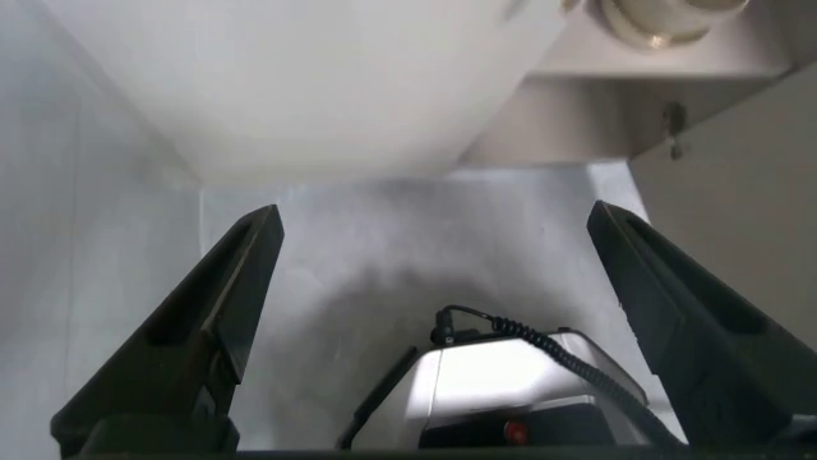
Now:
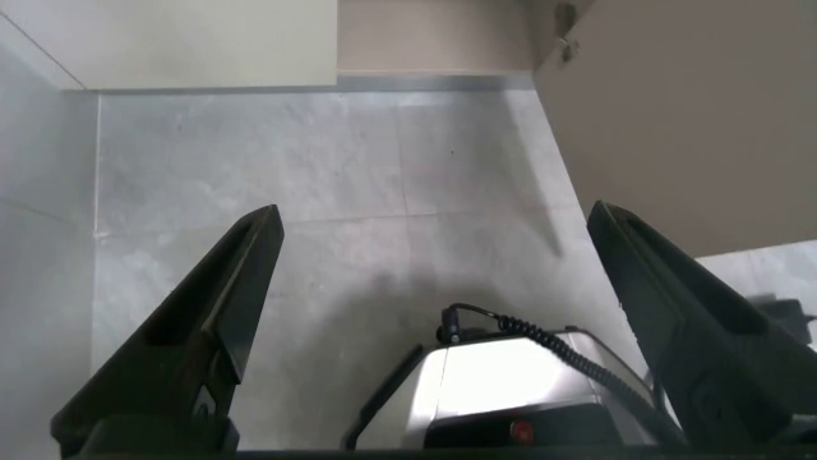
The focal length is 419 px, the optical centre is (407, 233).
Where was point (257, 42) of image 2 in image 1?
[390, 153]
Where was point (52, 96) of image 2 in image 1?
[175, 201]
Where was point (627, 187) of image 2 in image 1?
[745, 293]
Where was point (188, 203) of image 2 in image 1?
[292, 293]
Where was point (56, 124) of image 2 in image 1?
[177, 229]
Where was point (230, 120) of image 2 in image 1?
[328, 204]
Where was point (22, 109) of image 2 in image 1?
[159, 226]
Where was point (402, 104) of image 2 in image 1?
[492, 181]
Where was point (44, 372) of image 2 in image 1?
out of view
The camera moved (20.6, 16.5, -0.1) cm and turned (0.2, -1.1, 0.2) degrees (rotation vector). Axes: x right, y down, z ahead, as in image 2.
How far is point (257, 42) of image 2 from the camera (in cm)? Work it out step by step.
In image 1: (390, 153)
Lens distortion: small
Corrected for the turn = (390, 153) rotated by (-0.2, 1.1, -0.2) degrees = (398, 155)
Shift in x = 398 - 257 = 141 px
Pixels from centre = 398 - 407 = -9 px
Depth = (focal length × move right - pixels from centre × move ahead) / shift = (419 × 20.6 - (-9) × (-0.1)) / 141 = (8631.4 - 0.9) / 141 = 8630.5 / 141 = 61.2 cm
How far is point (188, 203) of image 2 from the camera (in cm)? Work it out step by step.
In image 1: (292, 293)
Lens distortion: small
Corrected for the turn = (292, 293) rotated by (-0.2, 1.1, -0.2) degrees = (301, 295)
Shift in x = 301 - 188 = 113 px
Pixels from centre = 301 - 407 = -106 px
Depth = (focal length × move right - pixels from centre × move ahead) / shift = (419 × 20.6 - (-106) × (-0.1)) / 113 = (8631.4 - 10.6) / 113 = 8620.8 / 113 = 76.3 cm
